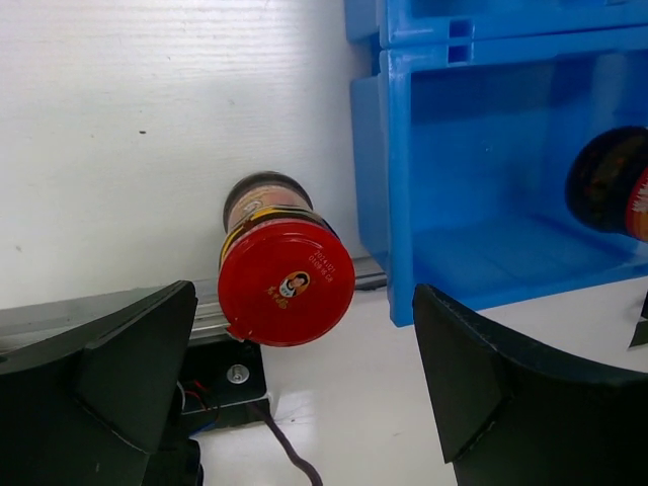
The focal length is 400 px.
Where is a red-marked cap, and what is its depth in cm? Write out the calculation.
Location: (287, 280)
Endpoints: (219, 282), (354, 282)
Span in pixels = 354 − 219 = 135 px
Actual span ≈ 6.4 cm
Distance from the camera = focal length × actual span / span in pixels = 400 × 6.4 / 135 = 19.0 cm
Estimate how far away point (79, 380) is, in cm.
7.9
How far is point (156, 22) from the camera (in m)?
0.251
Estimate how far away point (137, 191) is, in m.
0.287
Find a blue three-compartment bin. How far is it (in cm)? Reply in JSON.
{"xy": [471, 132], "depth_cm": 31.6}
